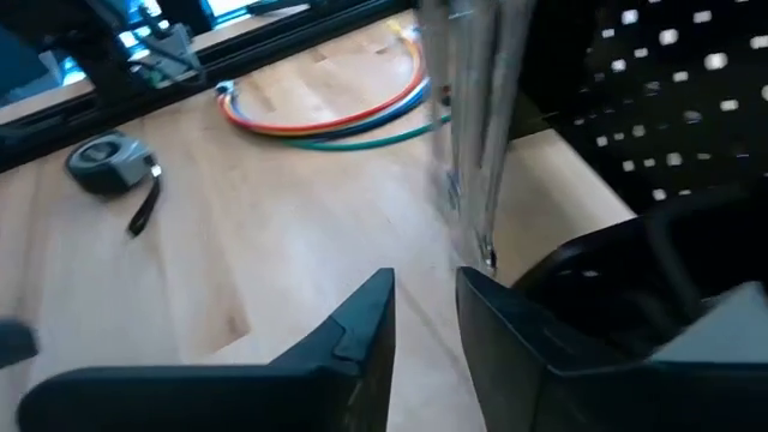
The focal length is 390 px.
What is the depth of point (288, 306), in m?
0.24
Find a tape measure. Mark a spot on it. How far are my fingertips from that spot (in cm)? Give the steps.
Where the fingertips would meet: at (428, 283), depth ≈ 10.9 cm
Tape measure: at (113, 161), depth ≈ 32.7 cm
Ahead = object depth - fingertip depth = 32.7 - 10.9 = 21.8 cm
Right of the fingertips ≈ -24.6 cm
Down from the fingertips ≈ -6.6 cm
Total distance = sqrt(ahead^2 + right^2 + down^2) = sqrt(21.8^2 + (-24.6)^2 + (-6.6)^2) = 33.5 cm
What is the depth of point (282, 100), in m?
0.41
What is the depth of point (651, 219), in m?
0.11
